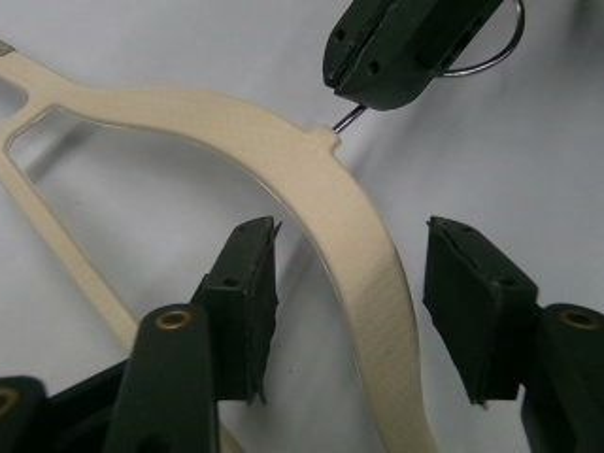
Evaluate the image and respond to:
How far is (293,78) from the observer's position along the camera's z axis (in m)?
0.155

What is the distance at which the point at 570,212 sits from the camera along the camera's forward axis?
0.437 feet

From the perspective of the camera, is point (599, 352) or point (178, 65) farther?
point (178, 65)

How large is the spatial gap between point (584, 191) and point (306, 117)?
0.099 metres

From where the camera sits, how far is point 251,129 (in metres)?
0.099

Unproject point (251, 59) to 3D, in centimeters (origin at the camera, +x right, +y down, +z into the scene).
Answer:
(-1.9, -6.5, 15.9)

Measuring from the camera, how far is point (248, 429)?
10.5cm

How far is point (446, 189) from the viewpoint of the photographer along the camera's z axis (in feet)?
0.446

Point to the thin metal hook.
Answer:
[486,65]

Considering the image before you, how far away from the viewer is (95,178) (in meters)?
0.135

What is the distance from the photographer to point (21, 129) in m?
0.139

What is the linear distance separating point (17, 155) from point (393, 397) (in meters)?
0.139

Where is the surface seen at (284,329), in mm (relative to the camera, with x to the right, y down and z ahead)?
(-5, 29, 116)

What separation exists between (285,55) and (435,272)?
109mm

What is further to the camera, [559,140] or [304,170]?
[559,140]

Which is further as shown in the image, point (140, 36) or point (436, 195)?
point (140, 36)

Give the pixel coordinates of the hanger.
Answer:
(325,189)

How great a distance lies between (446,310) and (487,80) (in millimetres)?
110

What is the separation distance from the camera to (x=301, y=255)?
0.408ft
